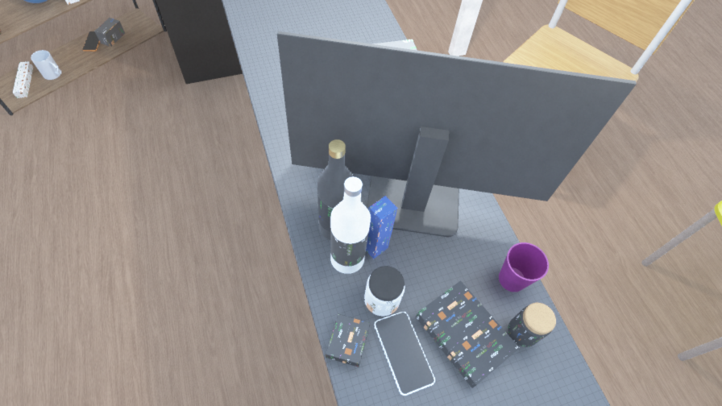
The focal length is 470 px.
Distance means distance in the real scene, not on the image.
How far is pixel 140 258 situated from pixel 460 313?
4.496ft

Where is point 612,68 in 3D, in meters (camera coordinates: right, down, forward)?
(1.004, -0.540, 1.881)

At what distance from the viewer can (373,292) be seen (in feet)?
3.00

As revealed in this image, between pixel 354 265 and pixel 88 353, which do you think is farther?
pixel 88 353

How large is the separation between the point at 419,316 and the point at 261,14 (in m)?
1.06

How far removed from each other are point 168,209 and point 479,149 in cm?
145.6

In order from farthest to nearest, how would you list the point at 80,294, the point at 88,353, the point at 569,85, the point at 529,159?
the point at 80,294 → the point at 88,353 → the point at 529,159 → the point at 569,85

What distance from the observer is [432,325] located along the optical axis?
0.96 meters

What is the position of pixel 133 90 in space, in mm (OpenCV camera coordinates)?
(-1104, -545, 2281)

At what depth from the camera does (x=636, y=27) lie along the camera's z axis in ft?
5.79

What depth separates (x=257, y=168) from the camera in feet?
6.84

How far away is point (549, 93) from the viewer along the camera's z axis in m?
0.80

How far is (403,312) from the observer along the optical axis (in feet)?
3.26

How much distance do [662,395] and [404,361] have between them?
1.29m

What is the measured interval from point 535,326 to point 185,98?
1958 millimetres

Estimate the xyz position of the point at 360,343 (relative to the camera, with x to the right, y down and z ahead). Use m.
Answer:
(-0.001, 0.279, 0.933)

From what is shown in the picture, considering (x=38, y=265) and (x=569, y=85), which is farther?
(x=38, y=265)

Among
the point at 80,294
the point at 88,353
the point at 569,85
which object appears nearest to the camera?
the point at 569,85

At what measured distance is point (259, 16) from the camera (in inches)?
57.82

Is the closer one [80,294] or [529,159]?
[529,159]

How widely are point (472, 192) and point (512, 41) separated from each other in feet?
5.89

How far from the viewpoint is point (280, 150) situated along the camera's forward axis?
1.21m

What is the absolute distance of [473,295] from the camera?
3.267ft
